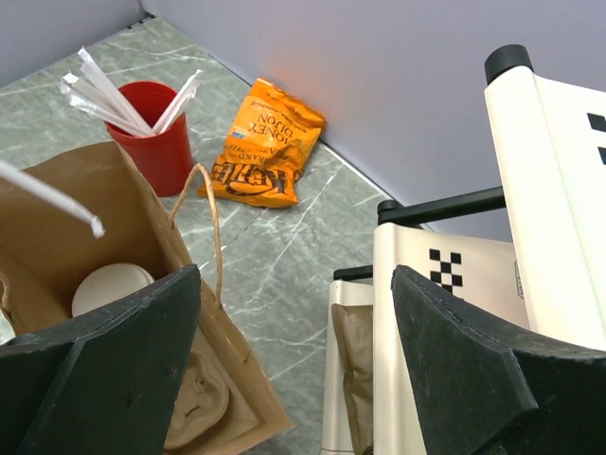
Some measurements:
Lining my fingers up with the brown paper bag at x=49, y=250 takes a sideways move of 24.6 cm left.
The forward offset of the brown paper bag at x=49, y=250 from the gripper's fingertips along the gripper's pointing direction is 12.5 cm.
